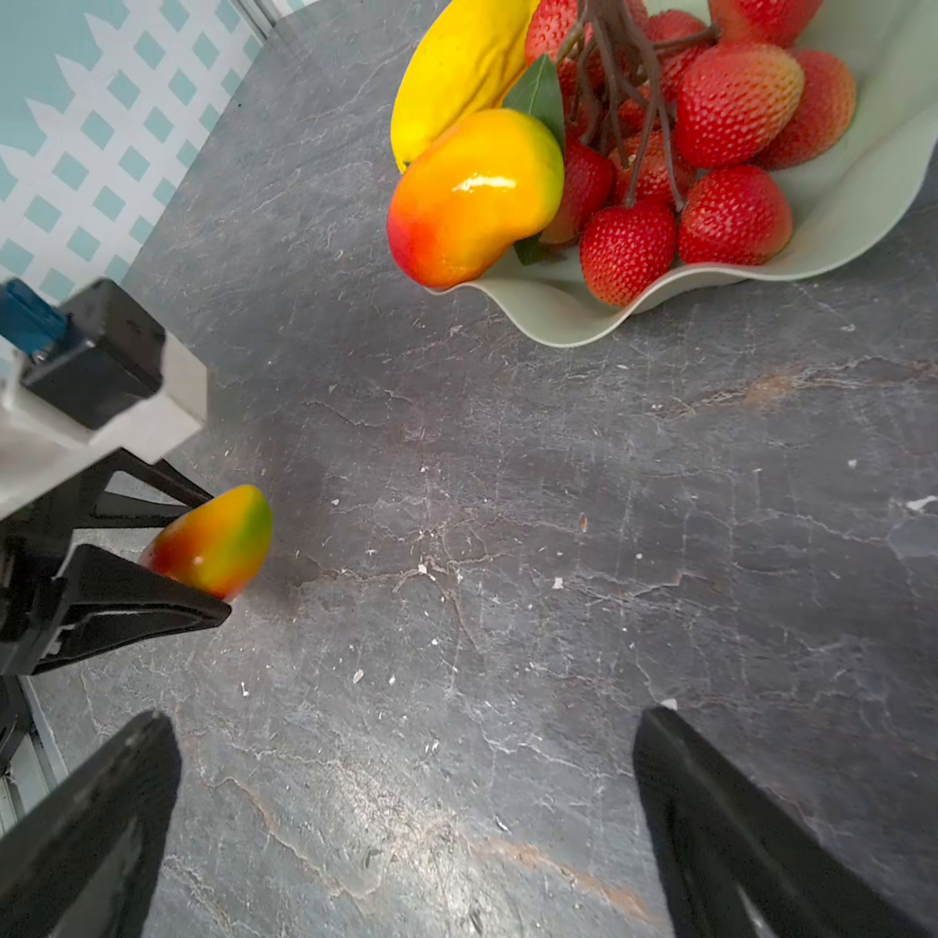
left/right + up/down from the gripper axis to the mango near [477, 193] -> Right: 2.4 cm, up: 8.2 cm.
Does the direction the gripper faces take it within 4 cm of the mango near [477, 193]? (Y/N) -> N.
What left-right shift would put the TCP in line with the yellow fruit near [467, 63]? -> Right: 2.4 cm.
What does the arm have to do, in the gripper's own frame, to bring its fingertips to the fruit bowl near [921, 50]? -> Right: 17.7 cm, up: 12.4 cm, forward: 15.9 cm.
